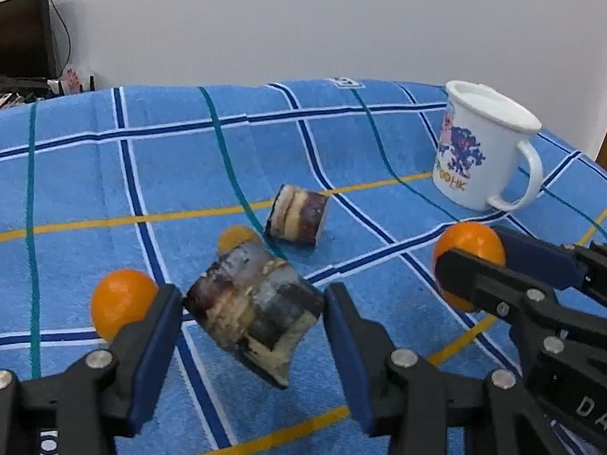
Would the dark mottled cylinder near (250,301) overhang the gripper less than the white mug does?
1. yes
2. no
1
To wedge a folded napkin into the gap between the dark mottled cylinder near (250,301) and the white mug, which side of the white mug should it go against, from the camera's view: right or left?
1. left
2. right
1
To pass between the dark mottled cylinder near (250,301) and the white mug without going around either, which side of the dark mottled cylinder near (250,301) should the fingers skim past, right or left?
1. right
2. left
1
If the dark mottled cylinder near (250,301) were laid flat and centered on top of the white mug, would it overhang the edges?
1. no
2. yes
1
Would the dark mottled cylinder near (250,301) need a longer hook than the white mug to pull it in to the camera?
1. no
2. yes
1
